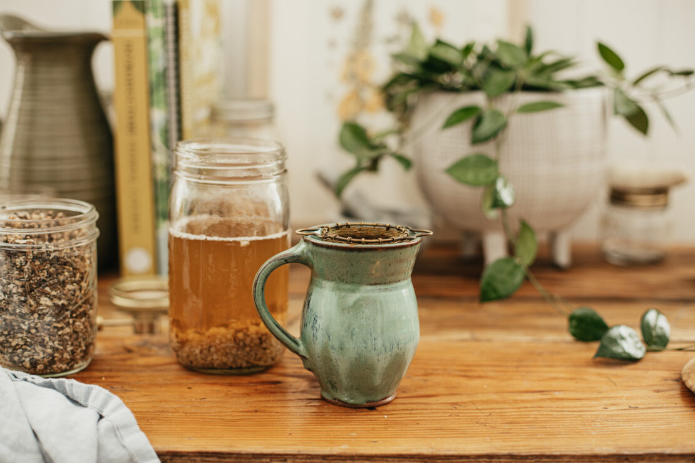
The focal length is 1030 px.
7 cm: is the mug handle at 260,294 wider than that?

No.

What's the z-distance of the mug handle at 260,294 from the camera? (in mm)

About 710 mm.

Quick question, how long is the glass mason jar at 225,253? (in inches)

About 7 in.

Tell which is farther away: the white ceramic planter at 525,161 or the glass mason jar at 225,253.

The white ceramic planter.

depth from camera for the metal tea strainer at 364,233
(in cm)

About 73 cm.

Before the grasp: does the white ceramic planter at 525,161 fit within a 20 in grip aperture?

Yes.

